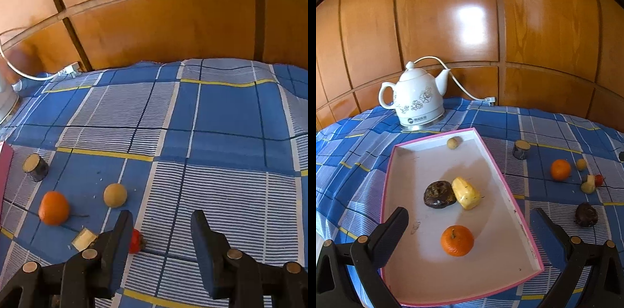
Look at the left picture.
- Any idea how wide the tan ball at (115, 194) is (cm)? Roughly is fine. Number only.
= 3
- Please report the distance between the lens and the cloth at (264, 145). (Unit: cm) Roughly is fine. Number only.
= 22
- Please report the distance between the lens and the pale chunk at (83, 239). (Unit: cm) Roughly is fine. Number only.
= 18
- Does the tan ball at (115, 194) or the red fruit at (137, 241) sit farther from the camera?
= tan ball
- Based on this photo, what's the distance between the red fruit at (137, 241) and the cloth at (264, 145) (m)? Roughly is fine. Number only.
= 0.18
